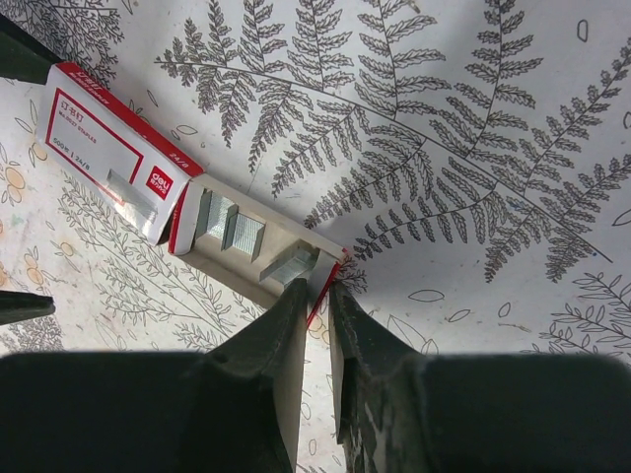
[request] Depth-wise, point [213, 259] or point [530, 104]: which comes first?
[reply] Point [530, 104].
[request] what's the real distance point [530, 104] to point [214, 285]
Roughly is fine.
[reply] Around 139 mm.
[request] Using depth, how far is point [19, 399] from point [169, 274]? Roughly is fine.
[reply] Around 158 mm.
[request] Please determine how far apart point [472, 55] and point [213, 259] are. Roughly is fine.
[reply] Around 121 mm.
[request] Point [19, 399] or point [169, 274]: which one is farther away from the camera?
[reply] Point [169, 274].
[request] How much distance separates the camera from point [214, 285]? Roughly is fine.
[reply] Around 175 mm.
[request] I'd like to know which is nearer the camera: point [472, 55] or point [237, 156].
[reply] Point [472, 55].
